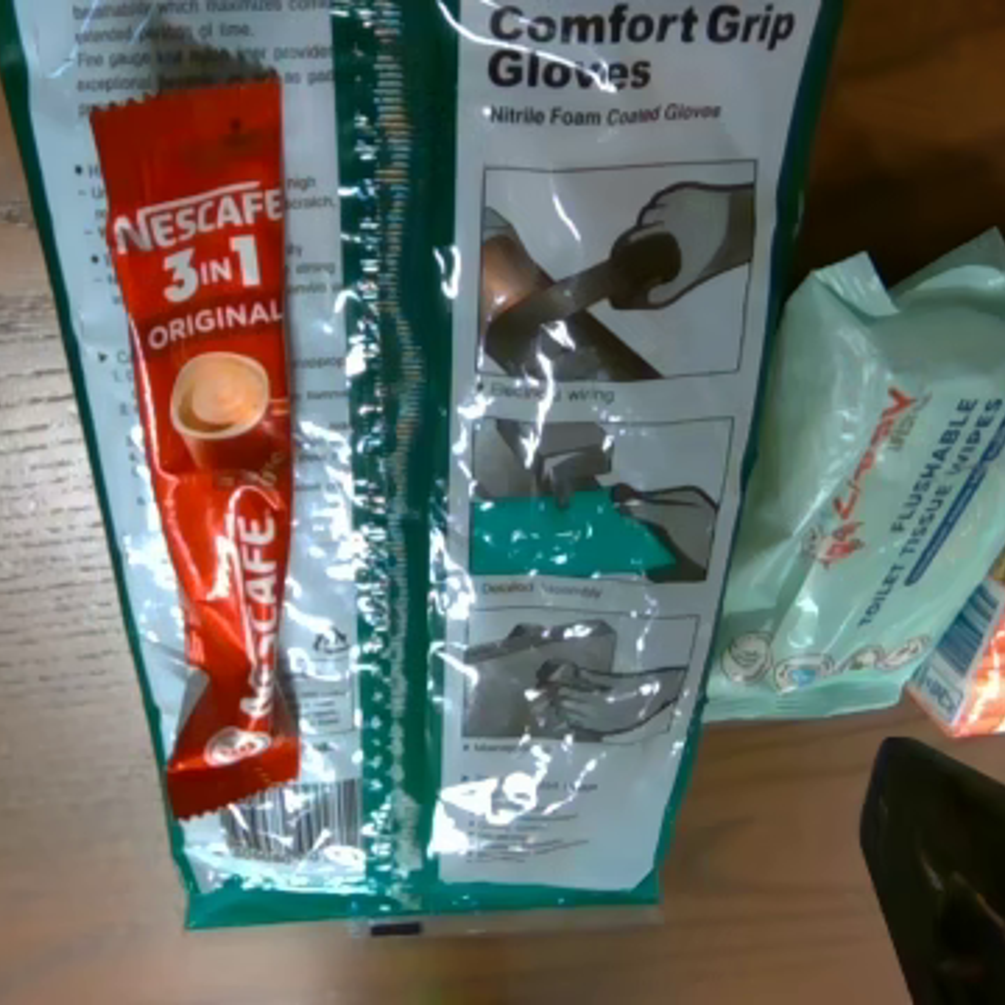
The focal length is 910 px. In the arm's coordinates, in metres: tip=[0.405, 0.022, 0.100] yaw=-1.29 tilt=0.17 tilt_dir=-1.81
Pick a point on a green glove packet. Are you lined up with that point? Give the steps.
Green glove packet: pixel (579, 420)
Going straight down, the gripper lands at: (319, 436)
Gap right in the image ≈ 0.050 m
Gap up in the image ≈ 0.004 m
Image right, in the arm's axes = (cos(yaw), sin(yaw)) = (cos(-1.29), sin(-1.29)) = (0.277, -0.961)
Image up, in the arm's axes = (-sin(yaw), cos(yaw)) = (0.961, 0.277)
Move = gap right × image right + gap up × image up = 0.050 × (0.277, -0.961) + 0.004 × (0.961, 0.277) = (0.018, -0.047) m
New position = tip + move = (0.405, 0.022) + (0.018, -0.047) = (0.423, -0.025) m
Distance to move = √(0.018² + (-0.047)²) = 0.050 m
Lined up (within 0.02 m)? 0.050 ≥ 0.02, so no
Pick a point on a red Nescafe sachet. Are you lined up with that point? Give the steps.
Red Nescafe sachet: pixel (213, 445)
Going straight down, the gripper lands at: (319, 436)
Gap right in the image ≈ -0.020 m
Gap up in the image ≈ 0.003 m
Image right, in the arm's axes = (cos(yaw), sin(yaw)) = (cos(-1.29), sin(-1.29)) = (0.277, -0.961)
Image up, in the arm's axes = (-sin(yaw), cos(yaw)) = (0.961, 0.277)
Move = gap right × image right + gap up × image up = -0.020 × (0.277, -0.961) + 0.003 × (0.961, 0.277) = (-0.003, 0.020) m
New position = tip + move = (0.405, 0.022) + (-0.003, 0.020) = (0.402, 0.042) m
Distance to move = √((-0.003)² + 0.020²) = 0.02022 m
Lined up (within 0.02 m)? 0.02022 ≥ 0.02, so no
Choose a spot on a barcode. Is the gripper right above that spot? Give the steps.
Barcode: pixel (314, 819)
Going straight down, the gripper lands at: (319, 436)
Gap right in the image ≈ -0.005 m
Gap up in the image ≈ -0.111 m
Image right, in the arm's axes = (cos(yaw), sin(yaw)) = (cos(-1.29), sin(-1.29)) = (0.277, -0.961)
Image up, in the arm's axes = (-sin(yaw), cos(yaw)) = (0.961, 0.277)
Move = gap right × image right + gap up × image up = -0.005 × (0.277, -0.961) + (-0.111) × (0.961, 0.277) = (-0.108, -0.026) m
New position = tip + move = (0.405, 0.022) + (-0.108, -0.026) = (0.297, -0.004) m
Distance to move = √((-0.108)² + (-0.026)²) = 0.111 m
Lined up (within 0.02 m)? 0.111 ≥ 0.02, so no
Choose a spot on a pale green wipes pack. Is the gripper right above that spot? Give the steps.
Pale green wipes pack: pixel (914, 478)
Going straight down, the gripper lands at: (319, 436)
Gap right in the image ≈ 0.118 m
Gap up in the image ≈ -0.008 m
Image right, in the arm's axes = (cos(yaw), sin(yaw)) = (cos(-1.29), sin(-1.29)) = (0.277, -0.961)
Image up, in the arm's axes = (-sin(yaw), cos(yaw)) = (0.961, 0.277)
Move = gap right × image right + gap up × image up = 0.118 × (0.277, -0.961) + (-0.008) × (0.961, 0.277) = (0.025, -0.116) m
New position = tip + move = (0.405, 0.022) + (0.025, -0.116) = (0.430, -0.094) m
Distance to move = √(0.025² + (-0.116)²) = 0.119 m
Lined up (within 0.02 m)? 0.119 ≥ 0.02, so no
